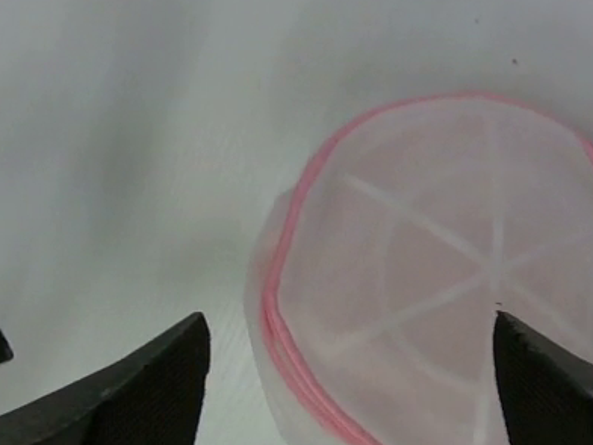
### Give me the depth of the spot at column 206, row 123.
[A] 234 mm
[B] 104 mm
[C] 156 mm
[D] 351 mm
D

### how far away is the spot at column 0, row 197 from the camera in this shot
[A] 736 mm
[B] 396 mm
B

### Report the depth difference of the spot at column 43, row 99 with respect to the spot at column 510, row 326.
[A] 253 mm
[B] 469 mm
A

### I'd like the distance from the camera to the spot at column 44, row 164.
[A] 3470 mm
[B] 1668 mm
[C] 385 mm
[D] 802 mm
C

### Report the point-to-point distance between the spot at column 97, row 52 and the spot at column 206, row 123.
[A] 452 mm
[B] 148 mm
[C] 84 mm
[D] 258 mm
C

